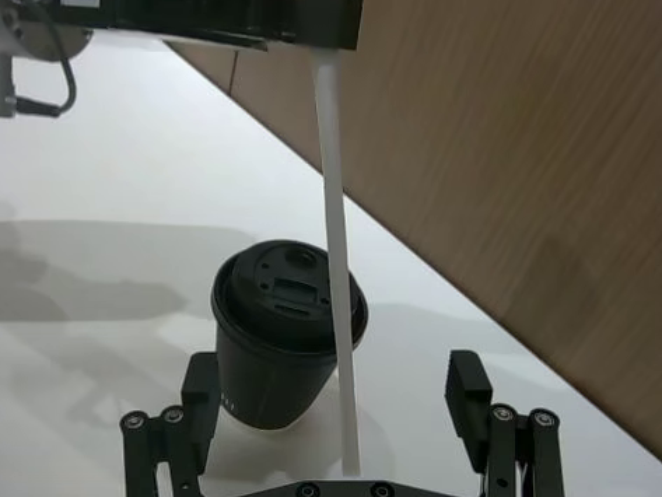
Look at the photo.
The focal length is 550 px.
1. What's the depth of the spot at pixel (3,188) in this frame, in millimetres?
448 mm
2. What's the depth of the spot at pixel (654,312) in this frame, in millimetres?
405 mm
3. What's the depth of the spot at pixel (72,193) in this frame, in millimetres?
466 mm
